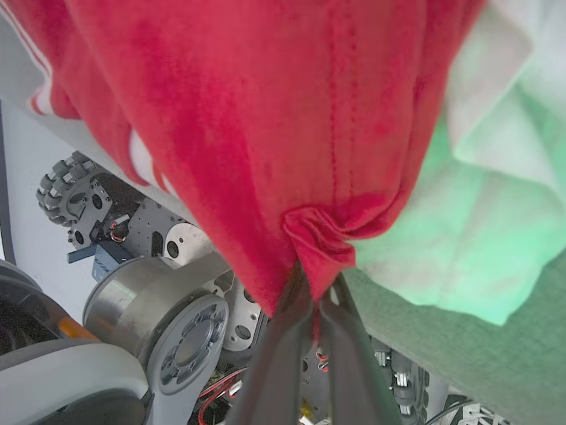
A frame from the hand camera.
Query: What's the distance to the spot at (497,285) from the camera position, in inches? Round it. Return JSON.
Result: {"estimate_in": 3}
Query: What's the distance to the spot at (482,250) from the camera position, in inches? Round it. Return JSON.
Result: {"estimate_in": 3}
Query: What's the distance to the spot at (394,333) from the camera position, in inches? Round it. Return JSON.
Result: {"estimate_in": 4}
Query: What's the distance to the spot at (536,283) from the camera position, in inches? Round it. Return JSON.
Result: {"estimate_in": 3}
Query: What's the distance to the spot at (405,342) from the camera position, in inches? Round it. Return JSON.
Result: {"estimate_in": 4}
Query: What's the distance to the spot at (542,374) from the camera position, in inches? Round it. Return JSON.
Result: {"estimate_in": 3}
